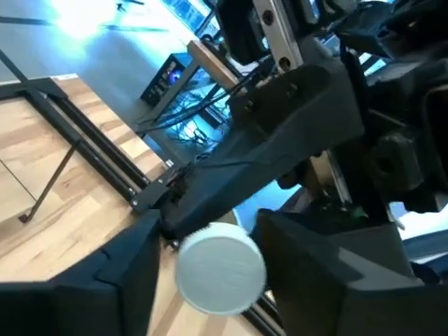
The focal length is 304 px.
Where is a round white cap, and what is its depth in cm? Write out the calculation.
Position in the image: (220, 273)
Opposite edges: (221, 222), (221, 315)
Apparent size = 315 - 222 = 93 px
True size ≈ 2.7 cm
Depth = focal length × true size / apparent size = 304 × 2.7 / 93 = 8.8 cm
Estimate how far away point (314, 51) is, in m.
0.123
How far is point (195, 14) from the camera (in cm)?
423.7
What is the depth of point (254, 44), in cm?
15.0
